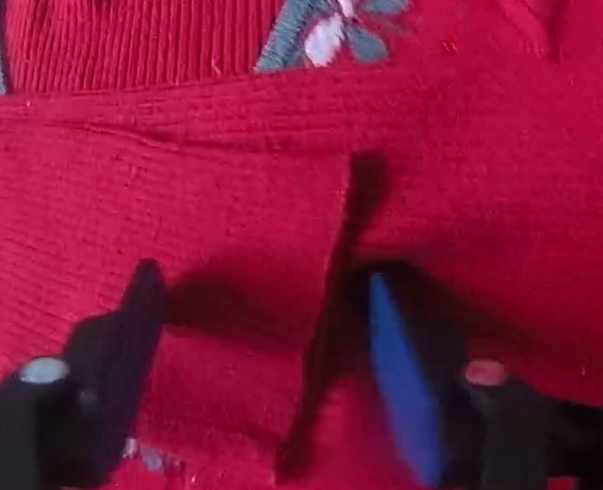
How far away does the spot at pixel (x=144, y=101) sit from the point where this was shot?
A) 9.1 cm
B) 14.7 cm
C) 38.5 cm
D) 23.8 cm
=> B)
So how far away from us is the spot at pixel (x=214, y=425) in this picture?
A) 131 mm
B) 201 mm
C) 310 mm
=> A)
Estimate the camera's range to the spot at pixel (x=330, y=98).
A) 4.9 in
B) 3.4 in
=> A)
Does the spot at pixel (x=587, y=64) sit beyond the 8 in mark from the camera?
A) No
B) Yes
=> A)
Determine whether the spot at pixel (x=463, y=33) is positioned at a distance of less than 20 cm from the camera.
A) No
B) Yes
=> B)
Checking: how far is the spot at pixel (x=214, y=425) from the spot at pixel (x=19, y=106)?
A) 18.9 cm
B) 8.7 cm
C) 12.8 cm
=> C)
